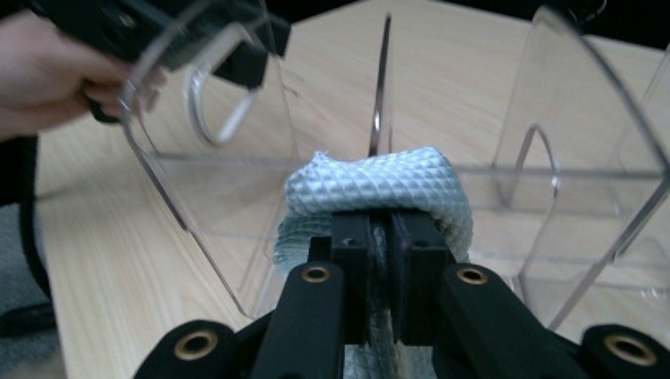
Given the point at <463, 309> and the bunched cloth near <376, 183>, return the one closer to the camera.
point at <463, 309>
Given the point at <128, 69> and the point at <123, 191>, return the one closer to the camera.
point at <128, 69>
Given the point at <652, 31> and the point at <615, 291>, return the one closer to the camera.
point at <615, 291>
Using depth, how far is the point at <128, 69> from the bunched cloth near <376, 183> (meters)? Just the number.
0.186
